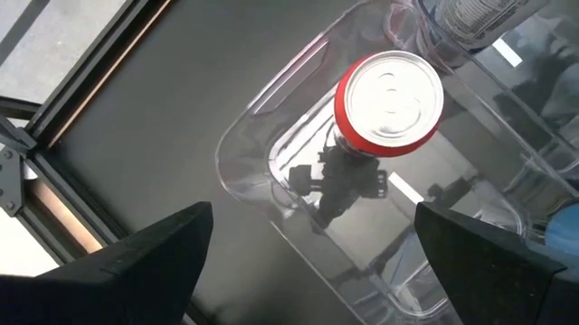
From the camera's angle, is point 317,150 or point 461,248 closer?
point 461,248

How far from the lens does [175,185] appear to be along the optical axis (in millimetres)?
318

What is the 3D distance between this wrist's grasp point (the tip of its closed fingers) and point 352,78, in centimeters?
9.3

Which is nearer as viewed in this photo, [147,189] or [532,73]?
[532,73]

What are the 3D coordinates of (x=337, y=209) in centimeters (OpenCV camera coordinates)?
(4.6, 4.4, 29.2)

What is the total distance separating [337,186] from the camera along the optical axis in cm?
29.2

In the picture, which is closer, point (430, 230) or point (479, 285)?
point (479, 285)

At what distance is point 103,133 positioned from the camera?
1.085 ft

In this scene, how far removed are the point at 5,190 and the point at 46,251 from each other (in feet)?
0.256

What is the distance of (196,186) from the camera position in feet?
1.033

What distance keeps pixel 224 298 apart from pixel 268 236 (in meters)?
0.084

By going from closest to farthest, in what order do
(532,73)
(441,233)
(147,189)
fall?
(441,233)
(532,73)
(147,189)

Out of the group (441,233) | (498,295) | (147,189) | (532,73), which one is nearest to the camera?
(498,295)

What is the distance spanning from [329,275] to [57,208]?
0.306 metres

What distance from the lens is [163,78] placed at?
1.044ft

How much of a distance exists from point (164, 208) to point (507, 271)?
318mm

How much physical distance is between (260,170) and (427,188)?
16.5 centimetres

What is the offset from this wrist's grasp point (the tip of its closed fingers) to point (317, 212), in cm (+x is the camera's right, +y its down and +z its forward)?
(1.6, 2.8, 18.6)

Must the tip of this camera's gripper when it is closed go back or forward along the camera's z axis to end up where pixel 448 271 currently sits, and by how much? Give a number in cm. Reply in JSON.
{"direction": "back", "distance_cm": 2.1}

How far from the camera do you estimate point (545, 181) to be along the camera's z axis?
0.865 feet

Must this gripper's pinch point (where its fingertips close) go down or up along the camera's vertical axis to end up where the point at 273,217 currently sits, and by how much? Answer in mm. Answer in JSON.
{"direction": "down", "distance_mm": 34}

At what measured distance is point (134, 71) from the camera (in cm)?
32.3

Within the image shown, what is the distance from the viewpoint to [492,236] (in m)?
0.076

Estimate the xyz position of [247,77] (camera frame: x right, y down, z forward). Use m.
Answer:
(-0.046, -0.092, 0.304)

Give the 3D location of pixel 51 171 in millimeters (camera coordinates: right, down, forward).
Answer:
(-260, 7, 313)

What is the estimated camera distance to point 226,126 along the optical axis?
1.012ft

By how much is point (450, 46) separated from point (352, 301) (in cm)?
24.7
